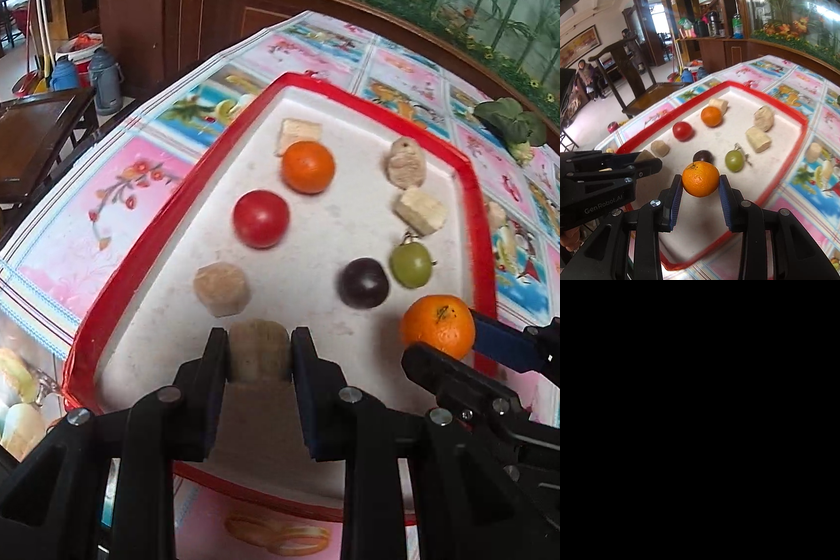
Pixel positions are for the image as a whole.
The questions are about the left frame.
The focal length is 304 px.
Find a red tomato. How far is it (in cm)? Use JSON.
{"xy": [262, 219], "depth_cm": 15.3}
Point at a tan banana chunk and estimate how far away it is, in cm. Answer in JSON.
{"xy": [260, 349], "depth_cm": 10.2}
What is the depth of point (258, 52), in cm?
29.6
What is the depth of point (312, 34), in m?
0.38
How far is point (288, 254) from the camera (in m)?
0.17
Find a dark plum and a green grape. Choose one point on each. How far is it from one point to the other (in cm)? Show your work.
Dark plum: pixel (361, 282), depth ≈ 14.7 cm
Green grape: pixel (410, 264), depth ≈ 16.1 cm
Offset across the image ≈ 3.7 cm
Depth offset = 16.1 − 14.7 = 1.4 cm
Total distance = √(offset across the image² + depth offset²) = √(3.7² + 1.4²) = 4.0 cm
